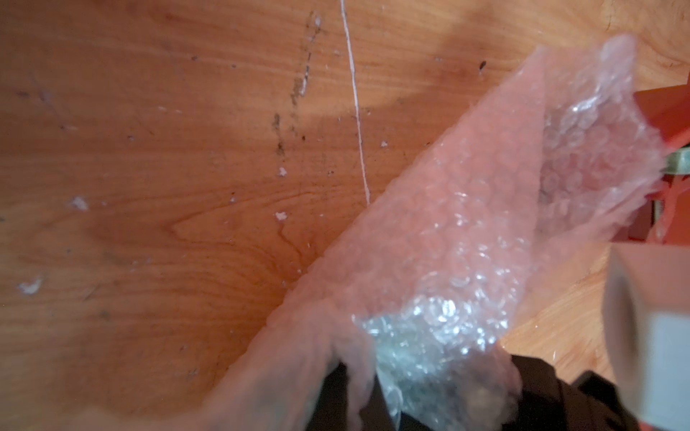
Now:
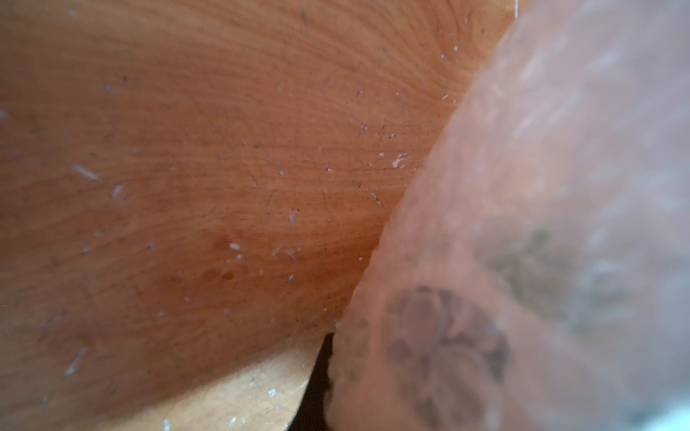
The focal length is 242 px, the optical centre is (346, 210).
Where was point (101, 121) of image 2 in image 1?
out of view
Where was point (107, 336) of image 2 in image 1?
out of view
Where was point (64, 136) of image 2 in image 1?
out of view
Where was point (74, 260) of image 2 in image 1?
out of view
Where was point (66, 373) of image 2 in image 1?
out of view
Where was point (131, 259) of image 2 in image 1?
out of view
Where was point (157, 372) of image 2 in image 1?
out of view
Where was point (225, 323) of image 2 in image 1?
out of view
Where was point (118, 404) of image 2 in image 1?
out of view
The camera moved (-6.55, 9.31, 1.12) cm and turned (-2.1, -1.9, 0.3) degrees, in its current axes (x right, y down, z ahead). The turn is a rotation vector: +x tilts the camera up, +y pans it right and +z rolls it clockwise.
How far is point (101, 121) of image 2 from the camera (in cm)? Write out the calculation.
In image 1: out of view, so can't triangulate
Depth ≈ 6.3 cm
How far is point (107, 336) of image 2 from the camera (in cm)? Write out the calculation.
In image 1: out of view, so can't triangulate
Depth ≈ 7.2 cm
